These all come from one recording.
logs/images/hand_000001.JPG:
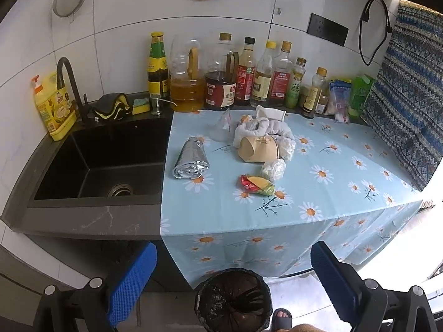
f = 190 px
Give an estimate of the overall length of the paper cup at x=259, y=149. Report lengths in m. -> 0.095 m.
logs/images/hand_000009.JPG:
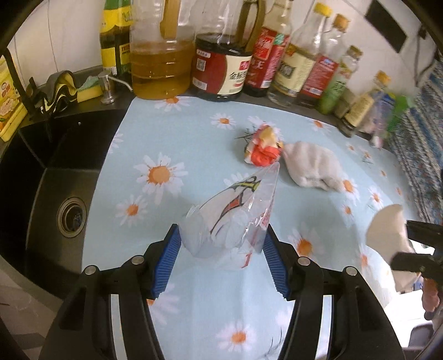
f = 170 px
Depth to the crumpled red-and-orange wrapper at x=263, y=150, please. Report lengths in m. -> 0.192 m.
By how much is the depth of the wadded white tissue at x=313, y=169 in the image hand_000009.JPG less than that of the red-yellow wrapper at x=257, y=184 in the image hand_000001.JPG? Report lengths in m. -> 0.186 m.
